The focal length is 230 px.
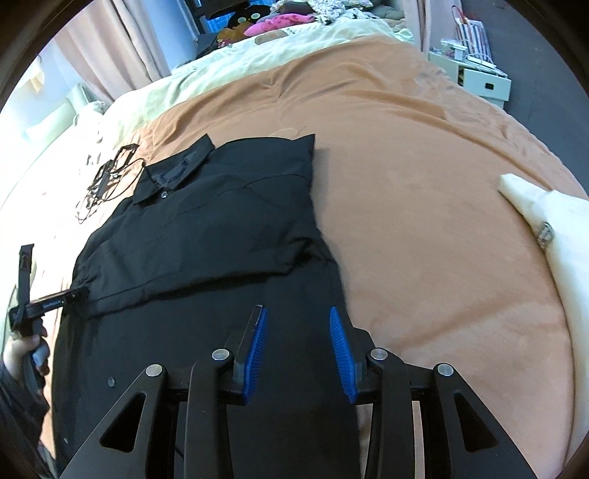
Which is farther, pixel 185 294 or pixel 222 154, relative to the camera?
pixel 222 154

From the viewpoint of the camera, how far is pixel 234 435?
116 millimetres

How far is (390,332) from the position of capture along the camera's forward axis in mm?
142

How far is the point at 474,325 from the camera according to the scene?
0.403 ft

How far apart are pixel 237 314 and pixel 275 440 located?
100 mm

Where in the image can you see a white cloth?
(556, 226)

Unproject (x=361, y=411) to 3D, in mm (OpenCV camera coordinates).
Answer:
(41, 101, 117)

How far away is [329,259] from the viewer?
18.0 cm

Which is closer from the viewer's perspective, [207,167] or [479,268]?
[479,268]

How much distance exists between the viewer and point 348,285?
17.1 centimetres

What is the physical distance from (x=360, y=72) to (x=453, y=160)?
1.102 feet

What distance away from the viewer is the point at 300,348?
5.63 inches

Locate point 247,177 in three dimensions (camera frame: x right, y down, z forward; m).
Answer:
(-0.052, -0.081, 0.228)

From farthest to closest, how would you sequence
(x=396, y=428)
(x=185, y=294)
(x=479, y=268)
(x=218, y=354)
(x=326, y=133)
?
(x=326, y=133), (x=185, y=294), (x=479, y=268), (x=218, y=354), (x=396, y=428)

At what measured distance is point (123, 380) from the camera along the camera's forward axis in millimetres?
159

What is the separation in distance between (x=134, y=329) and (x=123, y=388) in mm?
70

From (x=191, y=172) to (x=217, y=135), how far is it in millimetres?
160

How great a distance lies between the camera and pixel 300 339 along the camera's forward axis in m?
0.146
